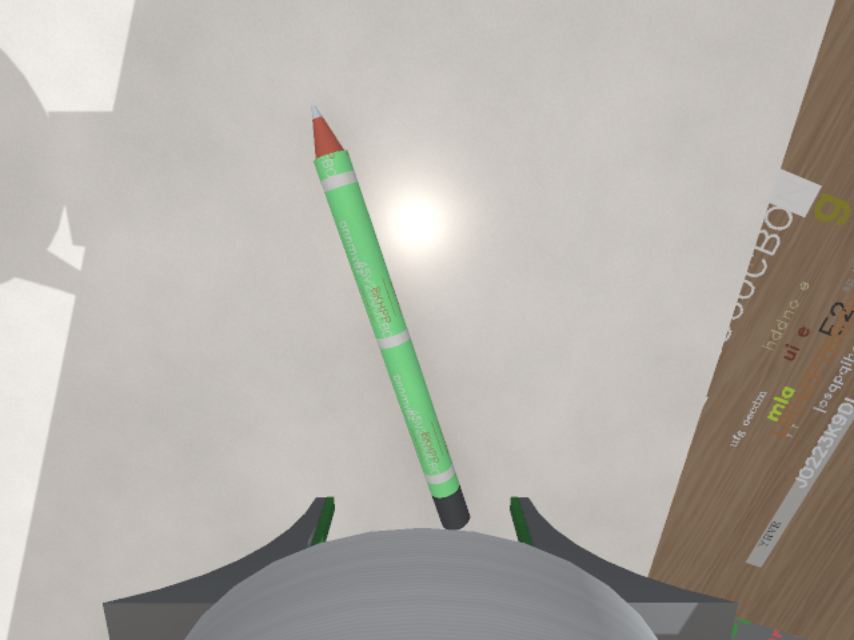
- How much should the hand move in the plane at right angles to the fingers to point right at the spot at column 174, row 68? Roughly is fine. Don't use digits.
- Left by three inches, up by four inches.
- Work out how much the end effector should move sideways and vertically to point at the spot at column 216, row 64. Roughly is fine. Don't use digits.
- Left by two inches, up by five inches.
- In gripper-forward terms, how far away is the spot at column 90, row 502 from the tips? Roughly is fine. Don't use digits.
- Two inches.
